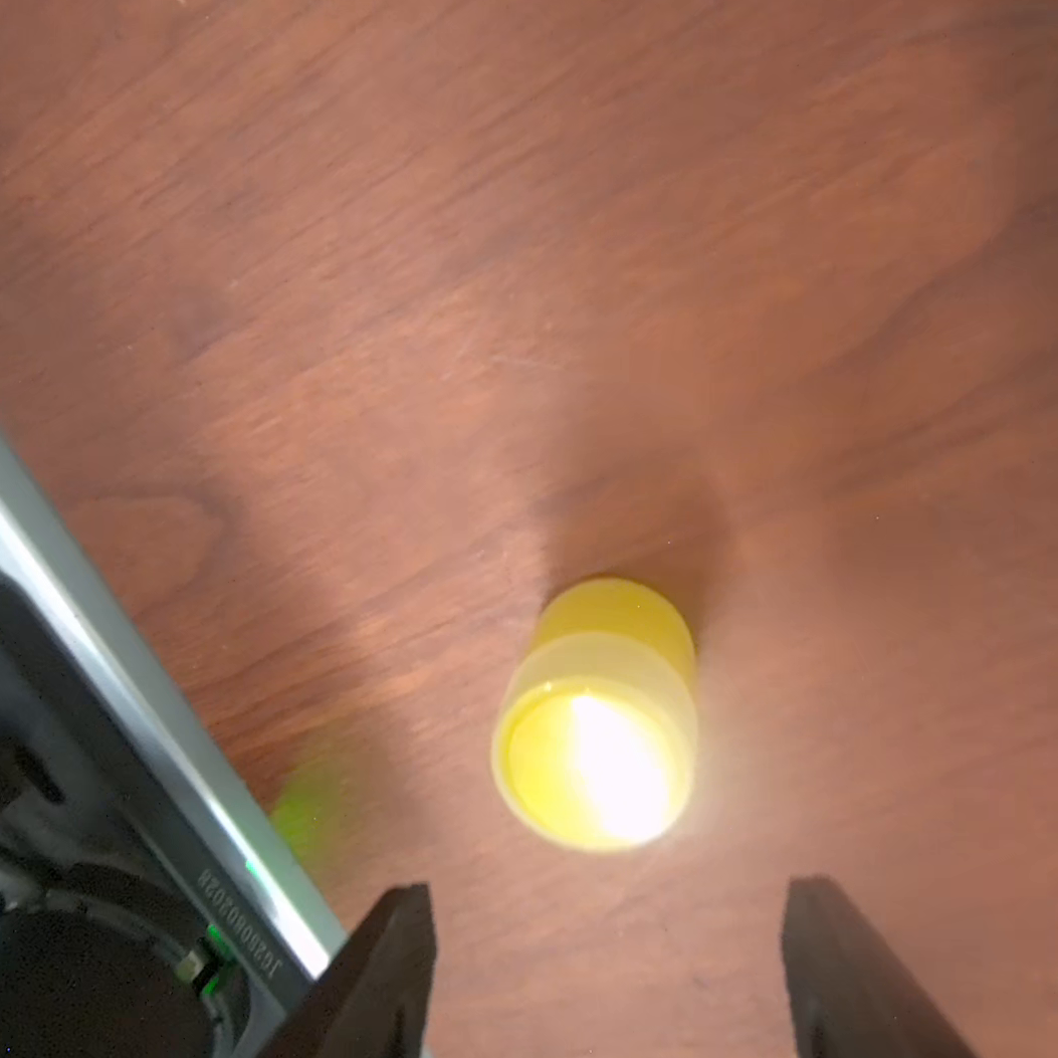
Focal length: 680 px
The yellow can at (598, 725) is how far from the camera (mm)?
The range from the camera to the yellow can at (598, 725) is 105mm.
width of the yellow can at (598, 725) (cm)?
The real-world width of the yellow can at (598, 725) is close to 3.1cm.
